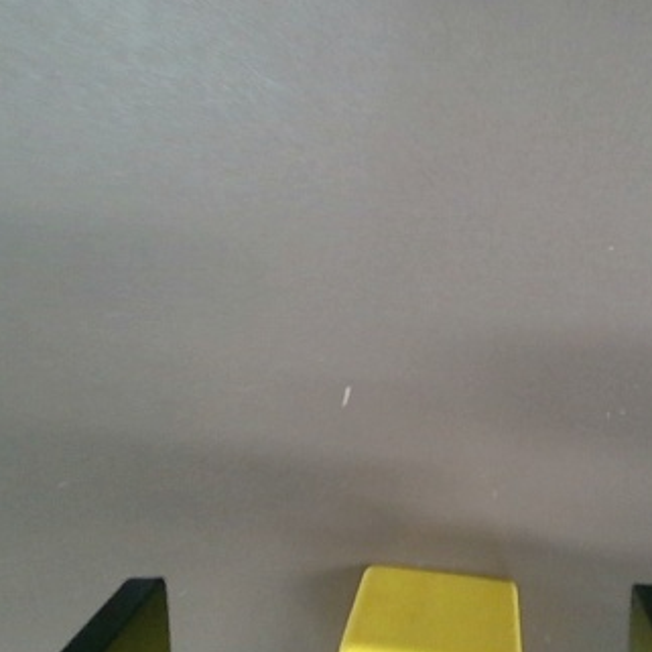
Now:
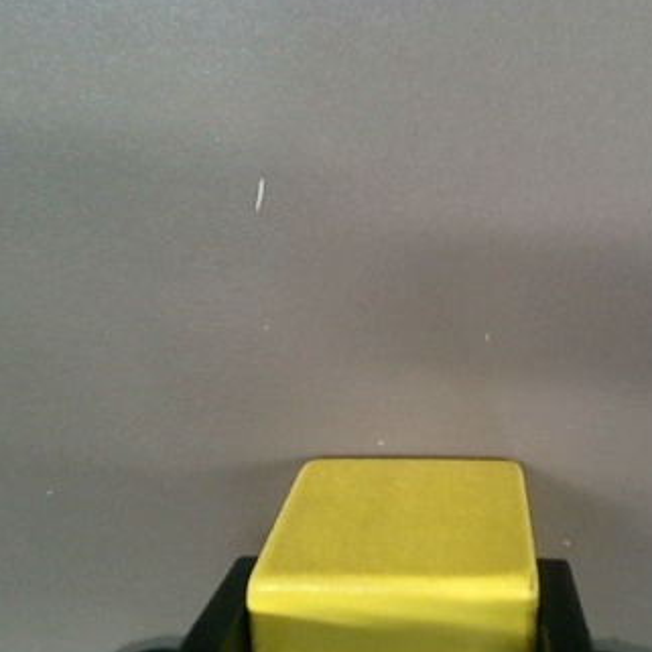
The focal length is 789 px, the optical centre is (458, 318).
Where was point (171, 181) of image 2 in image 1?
[286, 383]
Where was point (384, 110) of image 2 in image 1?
[430, 343]
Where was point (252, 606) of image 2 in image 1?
out of view
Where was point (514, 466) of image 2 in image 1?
[510, 583]
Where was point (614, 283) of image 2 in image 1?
[581, 458]
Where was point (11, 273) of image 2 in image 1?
[170, 439]
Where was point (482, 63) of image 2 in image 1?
[495, 315]
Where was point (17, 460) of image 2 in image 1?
[160, 569]
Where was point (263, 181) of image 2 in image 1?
[347, 385]
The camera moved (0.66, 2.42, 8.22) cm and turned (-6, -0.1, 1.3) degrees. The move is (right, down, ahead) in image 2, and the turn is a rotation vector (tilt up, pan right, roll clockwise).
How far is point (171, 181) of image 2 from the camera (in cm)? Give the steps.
Match in image 1: (286, 383)
Lens distortion: small
With the camera's turn undone = (286, 383) rotated by (6, 0.1, -1.3) degrees = (289, 304)
Parallax in y = 304 - 181 = 123 px
Pixels from centre = 304 - 318 = -14 px
Depth = (focal length · move down - pixels from centre · move ahead) / parallax = (789 · 2.42 - (-14) · 8.22) / 123 = (1909.38 - (-115.08)) / 123 = 2024.46 / 123 = 16.5 cm
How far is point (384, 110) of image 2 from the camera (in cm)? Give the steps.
Match in image 1: (430, 343)
Lens distortion: small
With the camera's turn undone = (430, 343) rotated by (6, 0.1, -1.3) degrees = (431, 261)
Parallax in y = 261 - 110 = 151 px
Pixels from centre = 261 - 318 = -57 px
Depth = (focal length · move down - pixels from centre · move ahead) / parallax = (789 · 2.42 - (-57) · 8.22) / 151 = (1909.38 - (-468.54)) / 151 = 2377.92 / 151 = 15.7 cm
